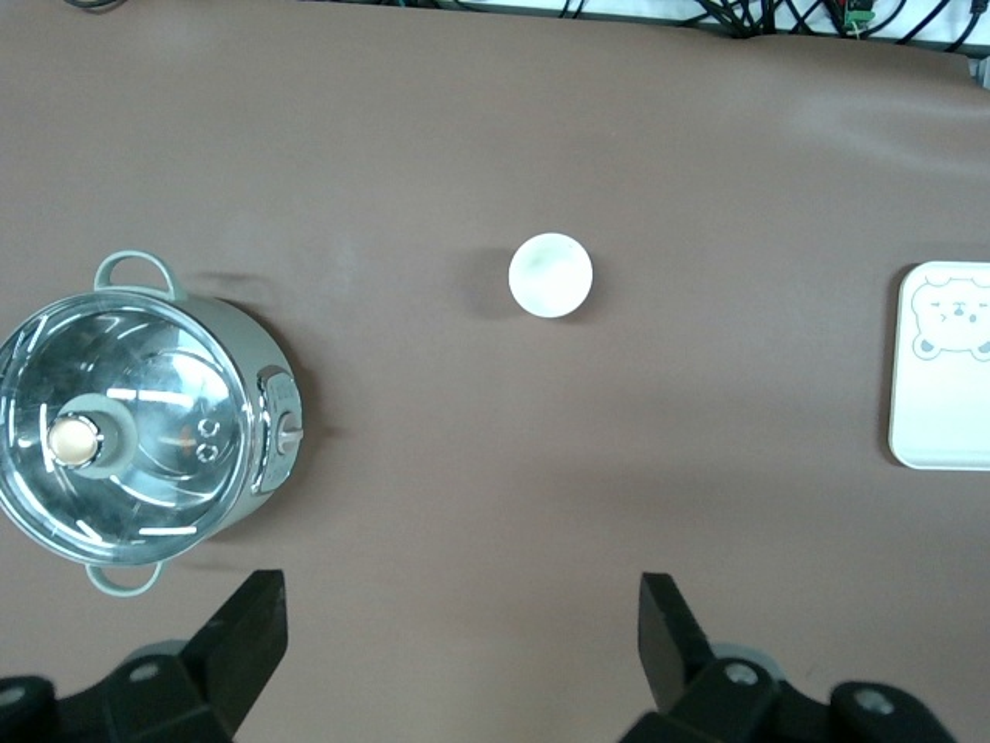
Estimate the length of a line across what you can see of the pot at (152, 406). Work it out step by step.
True size: about 23.6 cm
Edge pixels: (46, 306), (219, 529)
Size in the image = sqrt((219 - 46)^2 + (529 - 306)^2) = 282 px
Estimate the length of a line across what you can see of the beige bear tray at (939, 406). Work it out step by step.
True size: about 22.1 cm
Edge pixels: (939, 262), (939, 468)
Size in the image = 468 - 262 = 206 px
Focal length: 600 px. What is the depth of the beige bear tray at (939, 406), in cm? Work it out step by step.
Distance from the camera = focal length * true size / size in the image = 600 * 22.1 / 206 = 64.4 cm
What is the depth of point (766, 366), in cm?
64.3
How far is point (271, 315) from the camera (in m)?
0.642
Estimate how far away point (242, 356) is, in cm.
52.9
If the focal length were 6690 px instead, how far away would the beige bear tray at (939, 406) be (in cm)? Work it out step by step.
Distance from the camera = focal length * true size / size in the image = 6690 * 22.1 / 206 = 717.7 cm
